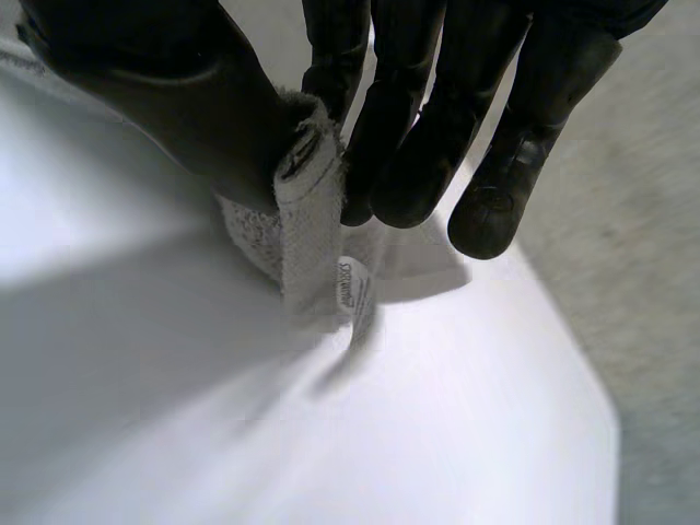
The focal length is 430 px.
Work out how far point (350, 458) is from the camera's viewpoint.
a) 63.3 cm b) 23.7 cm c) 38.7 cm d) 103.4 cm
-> b) 23.7 cm
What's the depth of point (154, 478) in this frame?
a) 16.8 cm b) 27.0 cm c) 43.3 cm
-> a) 16.8 cm
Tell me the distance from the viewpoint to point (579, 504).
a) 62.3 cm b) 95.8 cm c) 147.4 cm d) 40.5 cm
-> d) 40.5 cm
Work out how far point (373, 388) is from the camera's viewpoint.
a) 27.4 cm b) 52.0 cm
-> a) 27.4 cm
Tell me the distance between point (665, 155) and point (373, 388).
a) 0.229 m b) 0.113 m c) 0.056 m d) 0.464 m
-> d) 0.464 m
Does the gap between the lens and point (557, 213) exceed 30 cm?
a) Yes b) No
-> a) Yes
